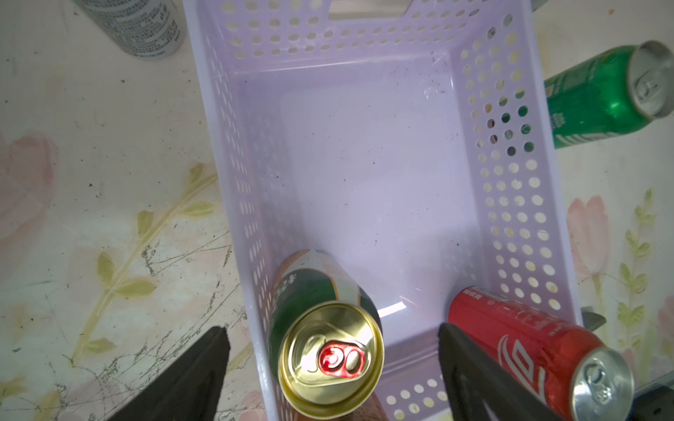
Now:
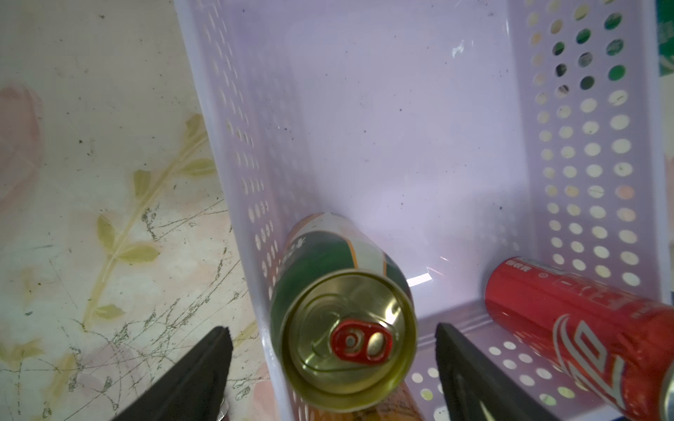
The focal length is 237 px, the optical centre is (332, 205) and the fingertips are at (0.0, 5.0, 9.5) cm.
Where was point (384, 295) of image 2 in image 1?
[358, 320]
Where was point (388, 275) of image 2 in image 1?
[362, 305]
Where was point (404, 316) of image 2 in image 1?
[374, 337]
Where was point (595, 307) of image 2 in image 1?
[526, 328]
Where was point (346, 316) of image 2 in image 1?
[330, 338]
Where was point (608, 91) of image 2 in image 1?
[525, 158]
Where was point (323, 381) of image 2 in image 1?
[311, 394]
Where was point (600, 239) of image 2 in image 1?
[531, 272]
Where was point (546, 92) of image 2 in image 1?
[485, 152]
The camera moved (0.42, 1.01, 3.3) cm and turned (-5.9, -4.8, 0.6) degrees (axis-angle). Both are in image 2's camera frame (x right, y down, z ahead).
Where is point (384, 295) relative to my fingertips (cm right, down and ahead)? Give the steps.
In image 1: (358, 320)
Lens distortion: small
Without the rotation = (358, 320) rotated by (5.9, 4.8, -0.6) degrees = (378, 292)
Parallax in x = 378 − 384 = -6 px, too small to triangulate
Estimated depth ≈ 9.3 cm
Right of the camera ≈ 2.0 cm
Down from the camera ≈ 3.3 cm
Offset = (right, down, depth) − fingertips = (2.0, 3.3, 9.3) − (0.0, 5.0, 9.5) = (2.0, -1.7, -0.2) cm
Is that point where the fingertips would close? maybe
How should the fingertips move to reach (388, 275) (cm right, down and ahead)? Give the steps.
In image 1: (362, 305)
Lens distortion: small
Without the rotation = (362, 305) rotated by (5.9, 4.8, -0.6) degrees = (382, 278)
Parallax in x = 382 − 388 = -6 px, too small to triangulate
Estimated depth ≈ 9.3 cm
Right of the camera ≈ 2.2 cm
Down from the camera ≈ 2.6 cm
Offset = (right, down, depth) − fingertips = (2.2, 2.6, 9.3) − (0.0, 5.0, 9.5) = (2.2, -2.4, -0.2) cm
Is that point where the fingertips would close? no
